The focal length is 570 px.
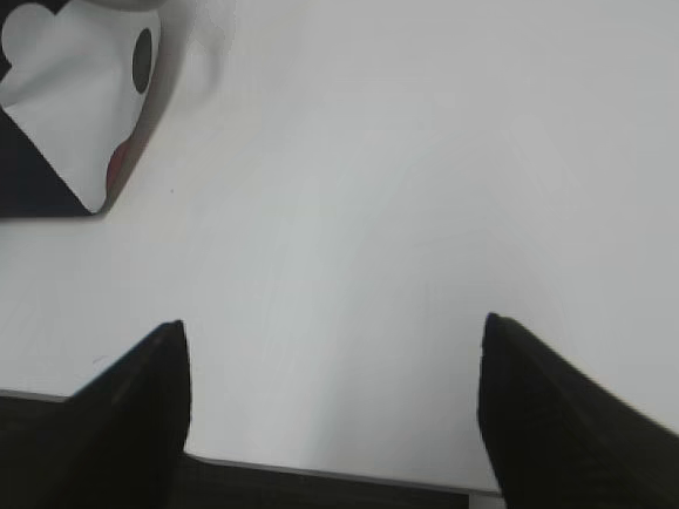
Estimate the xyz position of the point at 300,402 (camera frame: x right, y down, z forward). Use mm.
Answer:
(-22, 85, 333)

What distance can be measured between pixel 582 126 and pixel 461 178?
102 millimetres

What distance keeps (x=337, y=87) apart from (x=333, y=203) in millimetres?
119

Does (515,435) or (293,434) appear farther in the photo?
(293,434)

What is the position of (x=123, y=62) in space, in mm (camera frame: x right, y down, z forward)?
(-150, -133, 399)

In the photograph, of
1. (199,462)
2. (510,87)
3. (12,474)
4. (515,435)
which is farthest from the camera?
(510,87)

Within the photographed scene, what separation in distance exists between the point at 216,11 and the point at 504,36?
10.13 inches

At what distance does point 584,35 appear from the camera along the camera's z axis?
18.45 inches

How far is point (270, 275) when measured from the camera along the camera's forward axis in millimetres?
377

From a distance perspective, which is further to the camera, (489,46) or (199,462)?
(489,46)

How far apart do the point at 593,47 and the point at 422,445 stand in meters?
0.344

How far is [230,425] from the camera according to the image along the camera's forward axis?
0.328m

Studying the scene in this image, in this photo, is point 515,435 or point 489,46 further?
point 489,46

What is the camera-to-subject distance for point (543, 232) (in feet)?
1.254

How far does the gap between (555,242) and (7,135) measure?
34.7cm

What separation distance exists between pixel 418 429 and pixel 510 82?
27.8 cm

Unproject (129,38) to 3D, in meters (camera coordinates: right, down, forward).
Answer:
(-0.147, -0.151, 0.401)

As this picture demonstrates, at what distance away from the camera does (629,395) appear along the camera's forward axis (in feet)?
1.076

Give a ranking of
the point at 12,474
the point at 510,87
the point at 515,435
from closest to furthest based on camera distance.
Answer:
the point at 12,474 → the point at 515,435 → the point at 510,87

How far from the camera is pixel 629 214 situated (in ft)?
1.264

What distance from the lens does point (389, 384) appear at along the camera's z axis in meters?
0.337

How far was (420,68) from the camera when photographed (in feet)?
1.525

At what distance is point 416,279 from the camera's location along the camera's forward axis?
0.371m
